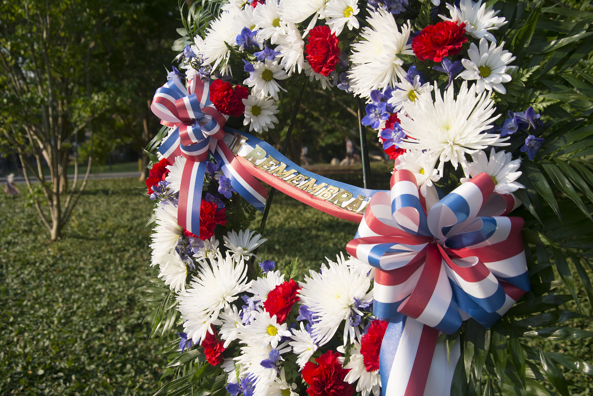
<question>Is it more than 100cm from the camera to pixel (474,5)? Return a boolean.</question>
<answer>False</answer>
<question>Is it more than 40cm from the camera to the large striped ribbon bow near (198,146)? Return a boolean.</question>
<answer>True</answer>
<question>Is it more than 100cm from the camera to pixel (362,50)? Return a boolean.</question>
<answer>False</answer>
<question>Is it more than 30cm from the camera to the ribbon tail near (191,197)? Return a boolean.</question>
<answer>True</answer>
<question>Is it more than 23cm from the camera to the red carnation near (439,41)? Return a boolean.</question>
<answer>True</answer>
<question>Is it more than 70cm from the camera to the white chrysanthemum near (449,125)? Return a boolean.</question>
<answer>False</answer>
